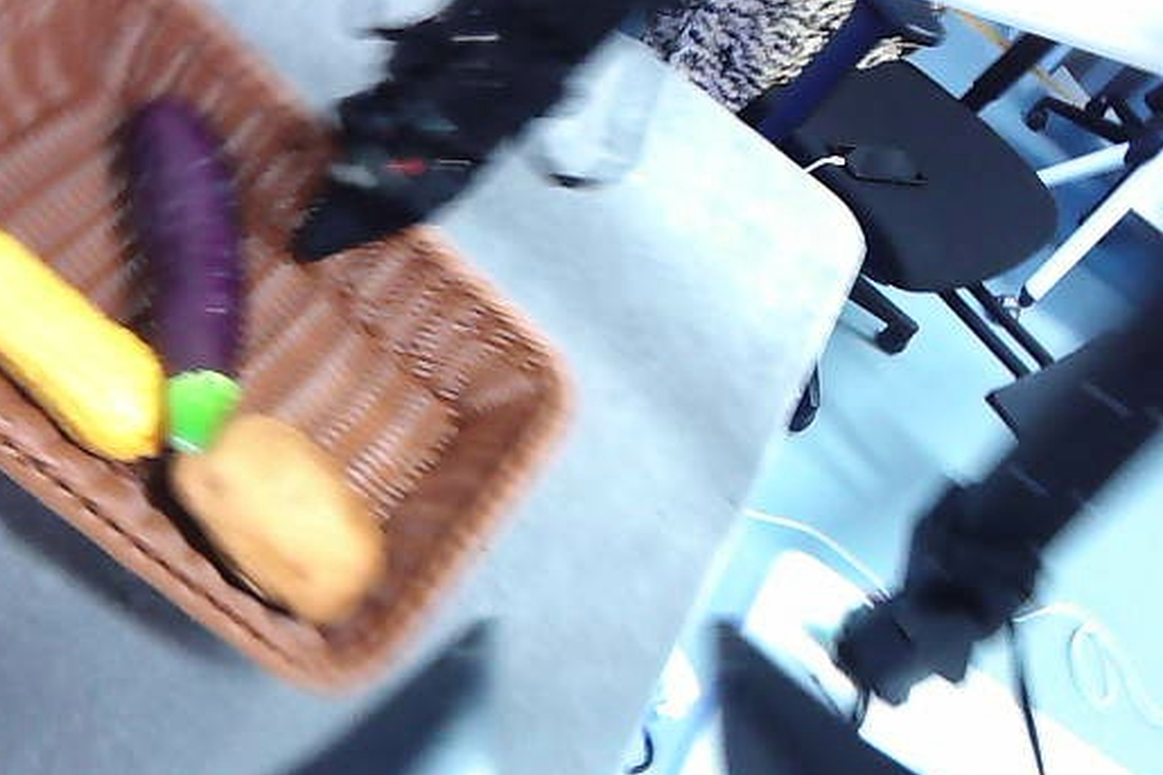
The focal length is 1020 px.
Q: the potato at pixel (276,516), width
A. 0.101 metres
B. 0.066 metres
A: B
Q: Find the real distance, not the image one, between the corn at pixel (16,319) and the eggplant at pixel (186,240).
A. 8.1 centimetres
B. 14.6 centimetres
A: A
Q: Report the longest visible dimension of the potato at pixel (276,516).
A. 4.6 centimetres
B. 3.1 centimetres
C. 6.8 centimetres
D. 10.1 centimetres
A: D
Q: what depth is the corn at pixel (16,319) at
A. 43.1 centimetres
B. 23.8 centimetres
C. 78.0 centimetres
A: A
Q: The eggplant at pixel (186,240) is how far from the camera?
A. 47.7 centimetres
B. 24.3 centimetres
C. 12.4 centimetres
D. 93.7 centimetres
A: A
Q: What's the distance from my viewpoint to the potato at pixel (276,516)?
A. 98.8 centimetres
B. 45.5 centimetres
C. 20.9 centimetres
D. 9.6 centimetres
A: B
